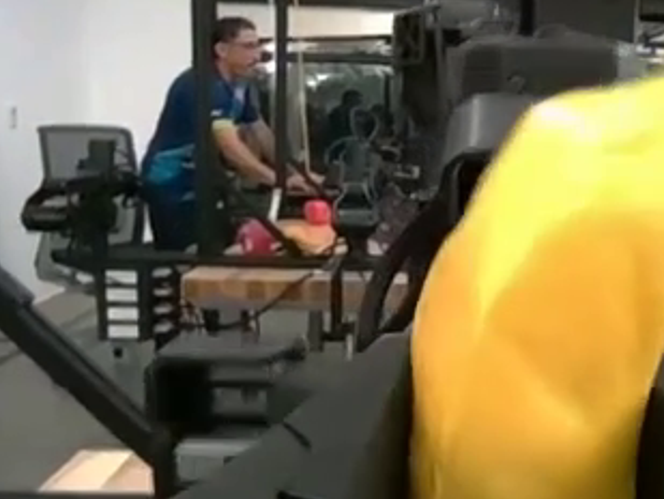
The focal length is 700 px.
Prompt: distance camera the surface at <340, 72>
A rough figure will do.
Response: 3.75m

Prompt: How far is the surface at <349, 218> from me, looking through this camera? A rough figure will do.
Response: 1.39m

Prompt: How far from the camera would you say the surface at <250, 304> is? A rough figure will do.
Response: 1.59m

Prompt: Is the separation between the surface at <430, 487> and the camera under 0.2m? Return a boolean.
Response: true

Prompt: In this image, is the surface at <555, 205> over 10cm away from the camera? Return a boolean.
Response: false

